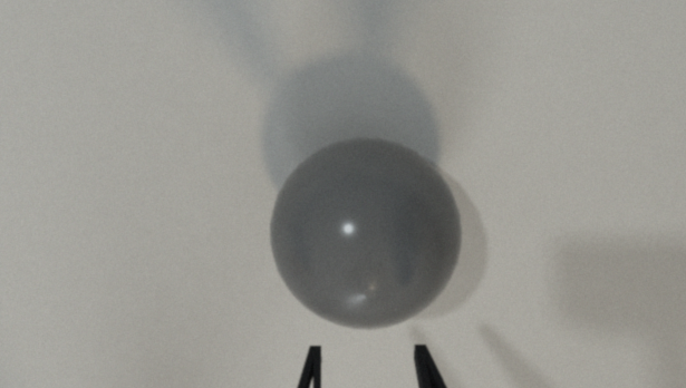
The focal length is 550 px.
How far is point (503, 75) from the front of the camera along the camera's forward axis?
0.668 feet

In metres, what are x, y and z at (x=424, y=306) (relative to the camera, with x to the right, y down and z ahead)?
(0.026, 0.036, 0.181)

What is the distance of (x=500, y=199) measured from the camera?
0.230m

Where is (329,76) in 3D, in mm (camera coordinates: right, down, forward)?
(-5, -43, 203)

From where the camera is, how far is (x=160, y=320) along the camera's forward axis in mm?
259

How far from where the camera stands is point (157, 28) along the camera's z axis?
19.3 cm

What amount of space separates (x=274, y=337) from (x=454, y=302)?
3.38 inches

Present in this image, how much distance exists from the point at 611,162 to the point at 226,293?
17.2 cm

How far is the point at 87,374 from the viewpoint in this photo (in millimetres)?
276

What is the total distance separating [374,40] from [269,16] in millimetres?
38

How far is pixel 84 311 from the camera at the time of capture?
0.841 ft

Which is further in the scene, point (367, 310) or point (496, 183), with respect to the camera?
point (496, 183)

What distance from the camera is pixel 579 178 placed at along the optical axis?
0.740ft

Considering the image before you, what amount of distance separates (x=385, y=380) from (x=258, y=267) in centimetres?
9.2

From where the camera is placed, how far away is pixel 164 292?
0.251 meters
